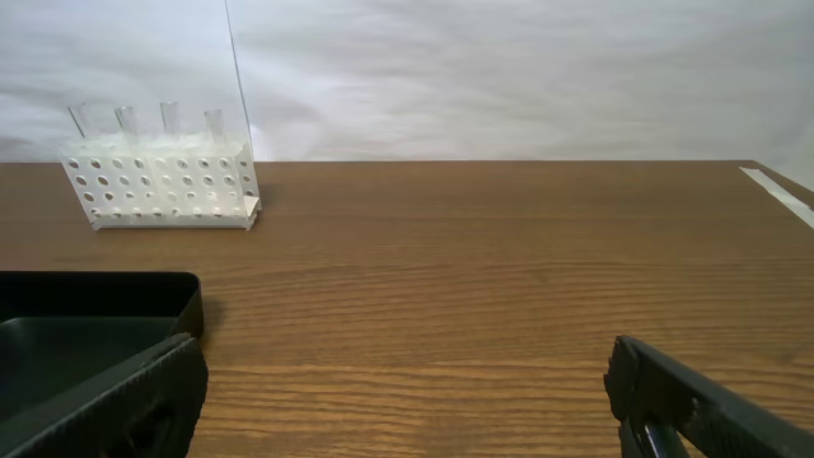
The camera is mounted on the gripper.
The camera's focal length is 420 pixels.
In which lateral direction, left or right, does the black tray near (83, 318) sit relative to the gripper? left
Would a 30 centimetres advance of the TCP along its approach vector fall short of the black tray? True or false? False
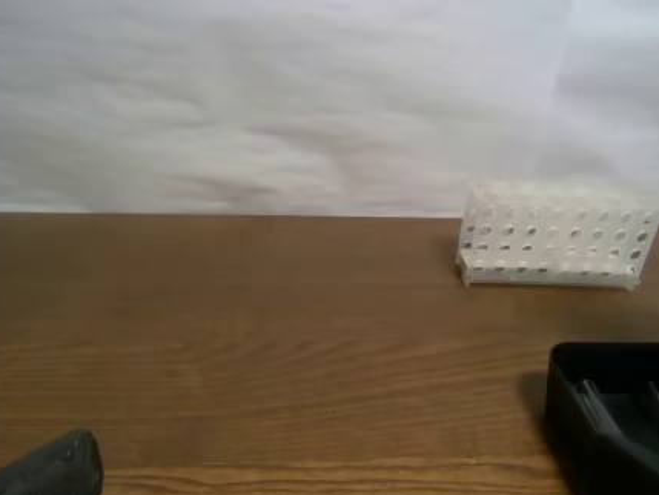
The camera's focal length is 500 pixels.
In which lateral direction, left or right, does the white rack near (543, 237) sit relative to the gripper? right
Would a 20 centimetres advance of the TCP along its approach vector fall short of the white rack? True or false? True
